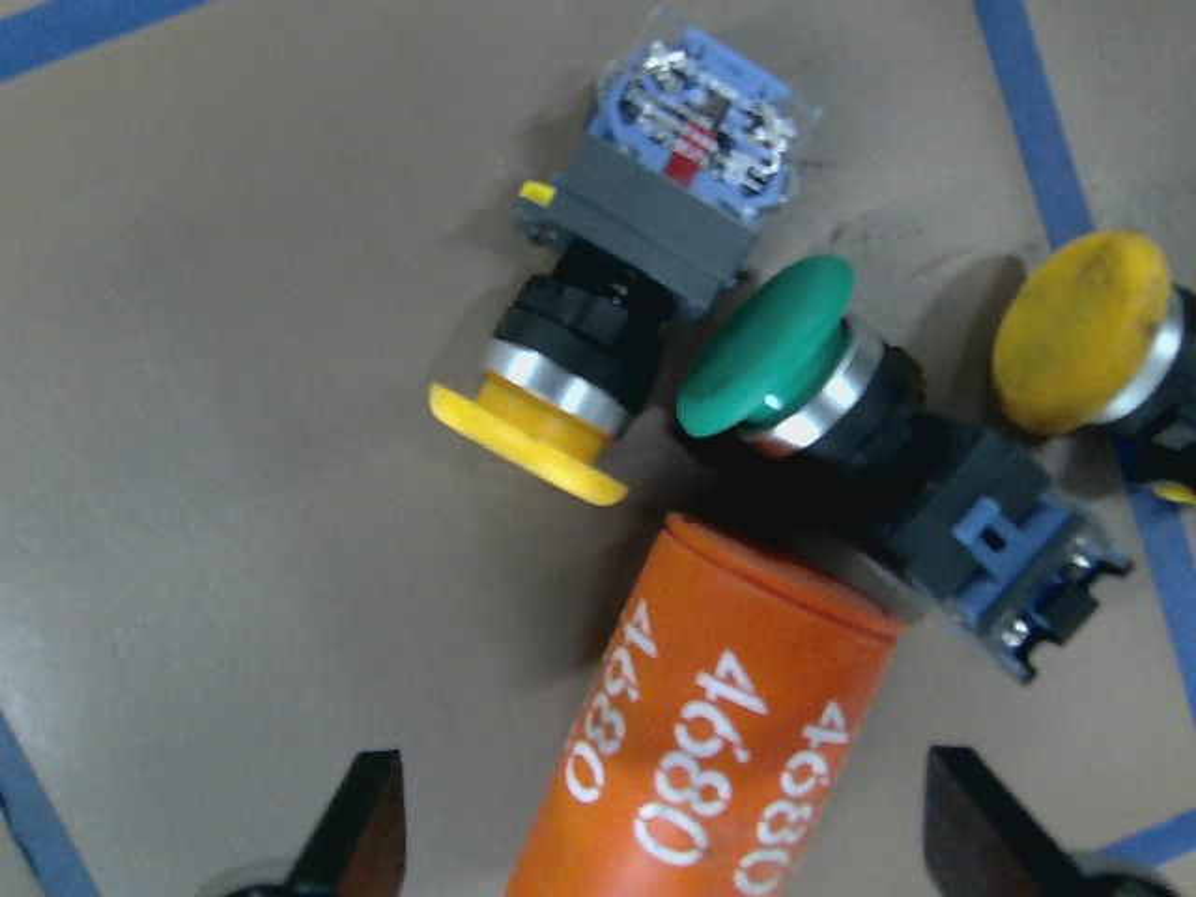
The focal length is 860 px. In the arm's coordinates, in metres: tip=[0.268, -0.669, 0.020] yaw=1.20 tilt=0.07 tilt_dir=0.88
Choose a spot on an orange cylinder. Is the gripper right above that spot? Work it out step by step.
Orange cylinder: at (733, 692)
Where the gripper would land: (669, 762)
Offset right in the image ≈ 0.007 m
Offset up in the image ≈ 0.023 m
Image right, in the arm's axes = (cos(yaw), sin(yaw)) = (cos(1.20), sin(1.20)) = (0.362, 0.932)
Image up, in the arm's axes = (-sin(yaw), cos(yaw)) = (-0.932, 0.362)
Move = offset right · image right + offset up · image up = 0.007 · (0.362, 0.932) + 0.023 · (-0.932, 0.362) = (-0.019, 0.015) m
Goal = tip + move = (0.268, -0.669) + (-0.019, 0.015) = (0.249, -0.654) m
Distance to move = √((-0.019)² + 0.015²) = 0.024 m
Lined up (within 0.02 m)? 0.024 ≥ 0.02, so no
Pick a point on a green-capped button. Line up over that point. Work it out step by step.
Green-capped button: at (774, 354)
Where the gripper would land: (669, 762)
Offset right in the image ≈ 0.013 m
Offset up in the image ≈ 0.076 m
Image right, in the arm's axes = (cos(yaw), sin(yaw)) = (cos(1.20), sin(1.20)) = (0.362, 0.932)
Image up, in the arm's axes = (-sin(yaw), cos(yaw)) = (-0.932, 0.362)
Move = offset right · image right + offset up · image up = 0.013 · (0.362, 0.932) + 0.076 · (-0.932, 0.362) = (-0.066, 0.040) m
Goal = tip + move = (0.268, -0.669) + (-0.066, 0.040) = (0.202, -0.629) m
Distance to move = √((-0.066)² + 0.040²) = 0.077 m
Lined up already (within 0.02 m)? 0.077 ≥ 0.02, so no
